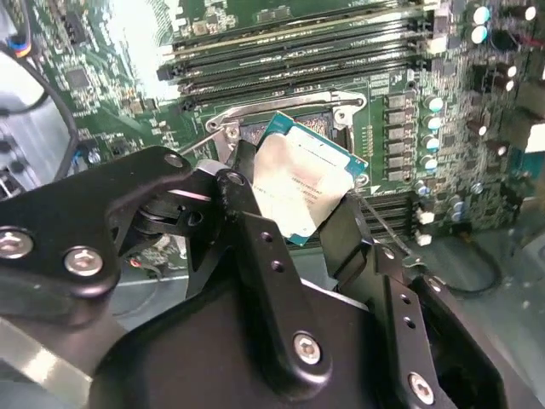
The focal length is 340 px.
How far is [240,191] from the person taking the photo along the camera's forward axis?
111mm

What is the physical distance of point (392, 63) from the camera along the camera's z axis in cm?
19.7

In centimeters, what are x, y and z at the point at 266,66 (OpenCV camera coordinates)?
(-0.3, -8.0, 19.8)

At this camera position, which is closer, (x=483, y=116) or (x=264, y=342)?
(x=264, y=342)

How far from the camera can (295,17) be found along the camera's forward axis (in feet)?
0.610

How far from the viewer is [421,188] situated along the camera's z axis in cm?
23.6

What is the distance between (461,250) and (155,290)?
0.794ft

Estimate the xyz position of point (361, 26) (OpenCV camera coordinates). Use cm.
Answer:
(5.1, -9.8, 18.7)

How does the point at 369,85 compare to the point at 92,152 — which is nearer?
the point at 369,85

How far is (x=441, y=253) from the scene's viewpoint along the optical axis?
0.255m

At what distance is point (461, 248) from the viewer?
0.837 feet

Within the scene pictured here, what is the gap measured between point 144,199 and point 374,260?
0.254 ft

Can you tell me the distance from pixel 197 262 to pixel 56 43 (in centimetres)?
17.5

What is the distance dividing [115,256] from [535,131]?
225 mm

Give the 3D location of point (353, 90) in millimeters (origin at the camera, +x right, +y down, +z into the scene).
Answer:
(51, -69, 208)

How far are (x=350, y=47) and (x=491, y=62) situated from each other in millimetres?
85

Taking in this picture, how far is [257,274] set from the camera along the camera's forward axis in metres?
0.075

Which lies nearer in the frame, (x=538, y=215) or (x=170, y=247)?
(x=538, y=215)

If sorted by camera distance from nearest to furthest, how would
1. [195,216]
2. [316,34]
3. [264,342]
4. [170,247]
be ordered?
[264,342] → [195,216] → [316,34] → [170,247]

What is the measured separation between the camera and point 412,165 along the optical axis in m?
0.234

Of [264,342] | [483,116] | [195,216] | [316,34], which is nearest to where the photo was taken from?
[264,342]

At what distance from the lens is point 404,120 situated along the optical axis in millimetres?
216

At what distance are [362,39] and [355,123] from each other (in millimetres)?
50
